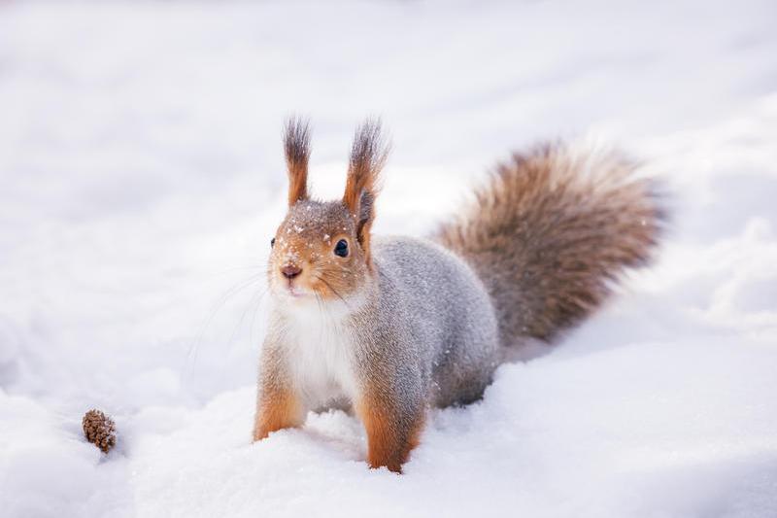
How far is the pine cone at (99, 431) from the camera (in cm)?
228.7
